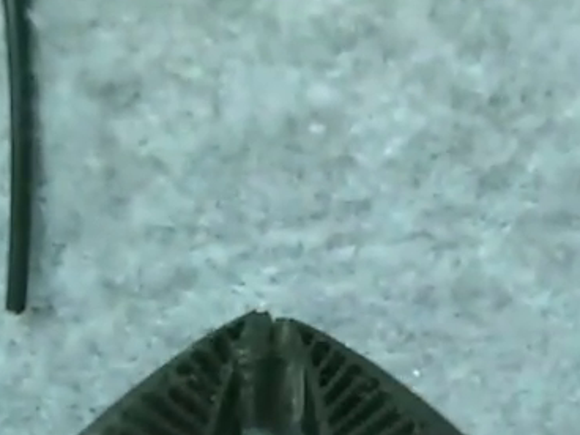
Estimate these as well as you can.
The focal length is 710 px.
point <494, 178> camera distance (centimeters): 11.8
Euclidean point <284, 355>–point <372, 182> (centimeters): 3.2
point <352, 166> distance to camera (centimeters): 12.0
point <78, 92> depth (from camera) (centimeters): 12.5
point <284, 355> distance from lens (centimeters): 11.6
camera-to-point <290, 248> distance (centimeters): 12.2
